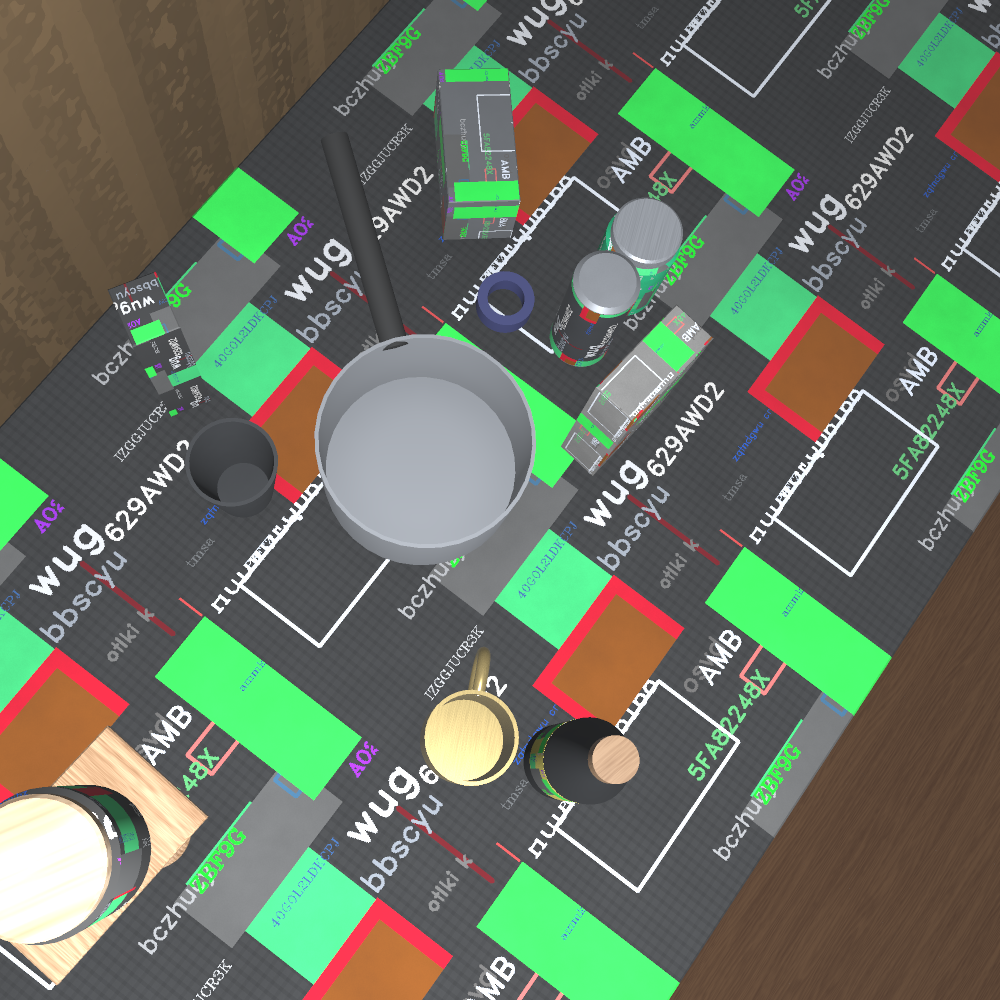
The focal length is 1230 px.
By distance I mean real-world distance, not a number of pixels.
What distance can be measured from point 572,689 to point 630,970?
223 millimetres

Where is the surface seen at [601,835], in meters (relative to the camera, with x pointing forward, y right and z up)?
(0.986, 0.081, -0.269)

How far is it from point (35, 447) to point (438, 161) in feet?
1.380

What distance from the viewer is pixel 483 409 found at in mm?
1048

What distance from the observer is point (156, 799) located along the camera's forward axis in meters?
0.720

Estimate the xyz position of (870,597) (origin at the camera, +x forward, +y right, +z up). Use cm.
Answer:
(105.2, 31.7, -8.3)

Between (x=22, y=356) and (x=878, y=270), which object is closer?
(x=878, y=270)

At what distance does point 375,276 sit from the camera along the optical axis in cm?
95.7

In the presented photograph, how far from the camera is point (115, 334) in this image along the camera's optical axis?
1.032 metres

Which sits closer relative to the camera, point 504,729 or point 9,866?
point 9,866

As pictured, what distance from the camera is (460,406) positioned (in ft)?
3.432

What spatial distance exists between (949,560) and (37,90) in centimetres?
98.5

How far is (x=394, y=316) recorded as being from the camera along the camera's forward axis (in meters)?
0.959

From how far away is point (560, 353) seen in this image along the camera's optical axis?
105.4cm

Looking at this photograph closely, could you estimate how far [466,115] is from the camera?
1.027 meters

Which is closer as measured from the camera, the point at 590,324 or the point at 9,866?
the point at 9,866

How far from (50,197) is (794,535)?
90.8cm
